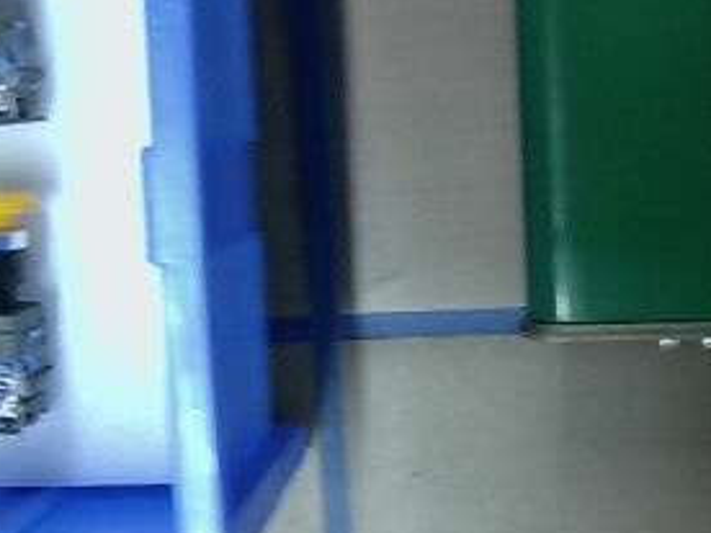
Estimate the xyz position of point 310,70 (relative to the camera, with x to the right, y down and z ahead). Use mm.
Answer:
(-16, -70, 434)

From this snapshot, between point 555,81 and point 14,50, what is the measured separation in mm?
180

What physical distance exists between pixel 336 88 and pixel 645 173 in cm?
12.6

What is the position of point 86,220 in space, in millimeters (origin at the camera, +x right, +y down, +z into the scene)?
(-93, -16, 433)

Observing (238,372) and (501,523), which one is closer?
(238,372)

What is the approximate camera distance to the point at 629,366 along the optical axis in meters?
0.433

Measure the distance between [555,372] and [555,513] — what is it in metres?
0.055

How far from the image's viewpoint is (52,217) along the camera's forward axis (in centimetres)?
43.4

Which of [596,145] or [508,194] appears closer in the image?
[596,145]

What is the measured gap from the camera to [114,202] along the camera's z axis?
430 millimetres

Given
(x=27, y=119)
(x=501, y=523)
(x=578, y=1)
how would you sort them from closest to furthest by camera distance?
(x=578, y=1) < (x=27, y=119) < (x=501, y=523)

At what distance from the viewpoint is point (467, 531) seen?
1.475ft

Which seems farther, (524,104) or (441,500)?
(441,500)

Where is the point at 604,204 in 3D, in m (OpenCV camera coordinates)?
(0.077, -0.019, 0.362)

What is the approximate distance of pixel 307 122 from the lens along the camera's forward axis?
1.431ft

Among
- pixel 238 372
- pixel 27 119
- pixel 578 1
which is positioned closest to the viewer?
pixel 578 1

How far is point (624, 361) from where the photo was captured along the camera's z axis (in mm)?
433

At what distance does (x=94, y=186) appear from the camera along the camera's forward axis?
43.1 centimetres

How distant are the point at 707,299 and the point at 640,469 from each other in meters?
0.102

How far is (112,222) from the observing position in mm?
432

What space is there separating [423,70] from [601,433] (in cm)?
14.9

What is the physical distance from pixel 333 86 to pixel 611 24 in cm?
11.5

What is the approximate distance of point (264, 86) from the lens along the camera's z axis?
0.436m
